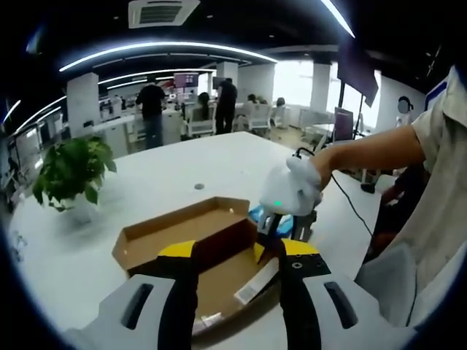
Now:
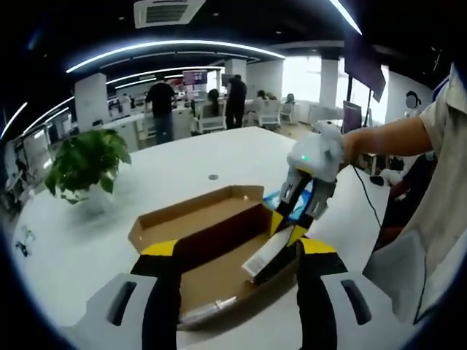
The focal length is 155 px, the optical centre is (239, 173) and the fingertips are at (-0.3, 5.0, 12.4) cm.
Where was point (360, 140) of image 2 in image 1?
[343, 155]
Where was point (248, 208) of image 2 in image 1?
[234, 223]
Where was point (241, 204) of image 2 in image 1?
[227, 217]
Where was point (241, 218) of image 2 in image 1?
[226, 233]
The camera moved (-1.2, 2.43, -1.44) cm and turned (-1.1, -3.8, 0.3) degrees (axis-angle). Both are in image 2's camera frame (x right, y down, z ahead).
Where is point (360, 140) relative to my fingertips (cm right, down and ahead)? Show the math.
In image 1: (343, 155)
Lens distortion: too large to triangulate
Depth by eye ≈ 20.7 cm
Right of the camera ≈ 21.6 cm
Down from the camera ≈ -5.9 cm
From the fingertips = (right, down, depth) - fingertips = (21.6, -5.9, 20.7) - (-0.3, 5.0, 12.4) = (21.9, -10.9, 8.3) cm
Would the fingertips close on that exact spot? no
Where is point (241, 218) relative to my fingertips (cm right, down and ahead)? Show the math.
In image 1: (226, 233)
Lens distortion: too large to triangulate
Depth by eye ≈ 33.4 cm
Right of the camera ≈ 0.6 cm
Down from the camera ≈ 9.9 cm
From the fingertips = (right, down, depth) - fingertips = (0.6, 9.9, 33.4) - (-0.3, 5.0, 12.4) = (0.9, 4.9, 21.0) cm
Would the fingertips close on that exact spot? no
